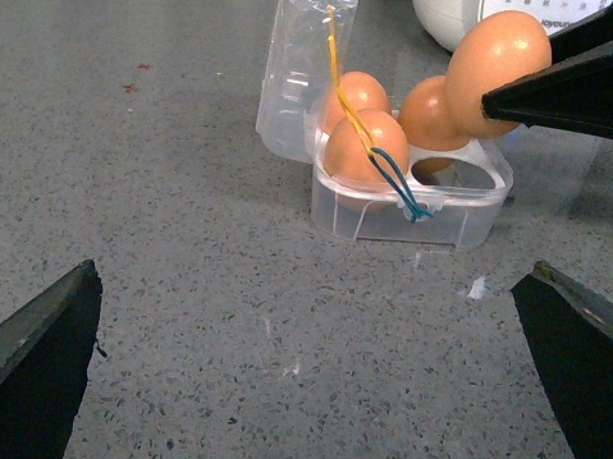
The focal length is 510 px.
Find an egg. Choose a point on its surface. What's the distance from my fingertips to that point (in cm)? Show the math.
Where the fingertips would meet: at (307, 280), depth ≈ 10.2 cm
Egg: at (507, 46), depth ≈ 21.8 cm
Forward = object depth − fingertip depth = 21.8 − 10.2 = 11.6 cm
Right of the fingertips ≈ 9.6 cm
Down from the fingertips ≈ -7.6 cm
Distance = √(forward² + right² + down²) = √(11.6² + 9.6² + (-7.6)²) = 16.9 cm
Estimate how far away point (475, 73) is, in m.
0.228
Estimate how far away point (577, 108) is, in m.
0.196
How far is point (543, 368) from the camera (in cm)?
9.3
